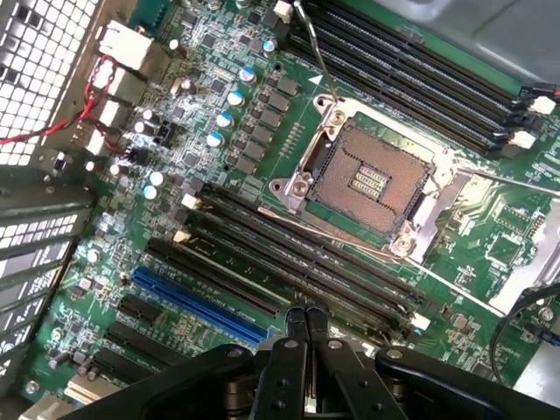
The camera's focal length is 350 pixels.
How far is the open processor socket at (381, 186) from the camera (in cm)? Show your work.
Physical span ≈ 8.4 cm
Endpoints: (308, 148), (438, 216)
Apparent span = √((438 − 308)² + (216 − 148)²) = 147 px
Distance from the camera = focal length × physical span / apparent span = 350 × 8.4 / 147 = 20.0 cm
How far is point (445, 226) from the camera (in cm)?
20.6
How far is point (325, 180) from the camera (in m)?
0.20
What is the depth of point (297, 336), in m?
0.12
